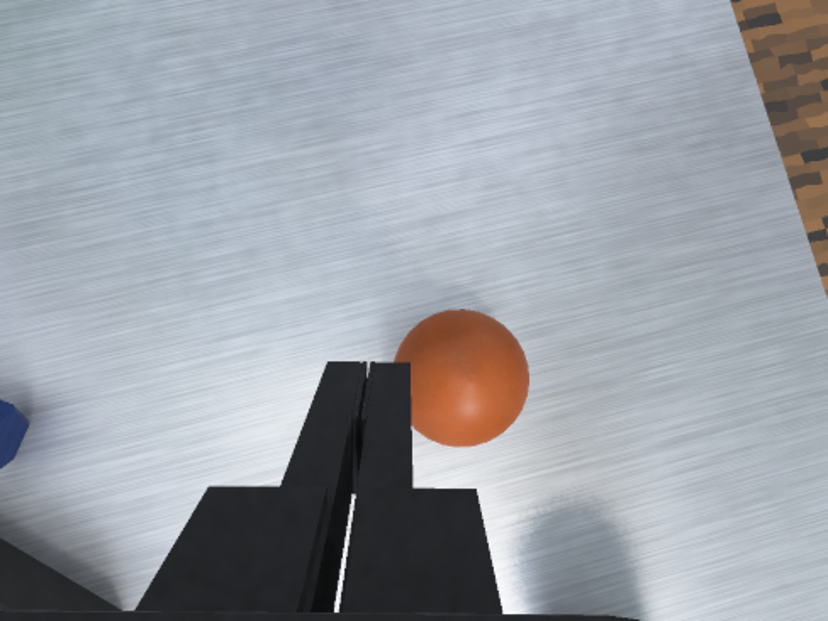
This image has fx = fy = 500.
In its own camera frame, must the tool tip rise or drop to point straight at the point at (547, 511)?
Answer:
Down.
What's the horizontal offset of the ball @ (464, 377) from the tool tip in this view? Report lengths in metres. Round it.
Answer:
0.03m to the right.
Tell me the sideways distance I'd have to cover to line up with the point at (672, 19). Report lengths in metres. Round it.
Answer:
0.15m to the right.
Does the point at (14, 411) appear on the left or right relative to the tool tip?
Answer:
Left.
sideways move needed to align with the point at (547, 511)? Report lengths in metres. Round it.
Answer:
0.08m to the right.
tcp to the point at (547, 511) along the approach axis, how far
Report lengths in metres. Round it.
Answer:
0.05m.
